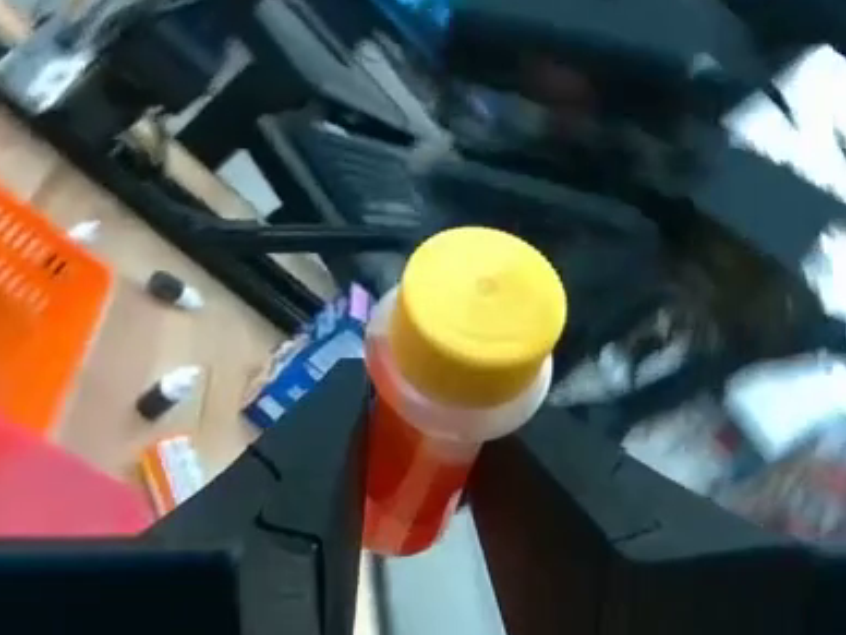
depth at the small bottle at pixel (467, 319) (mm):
65
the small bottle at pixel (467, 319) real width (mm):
18
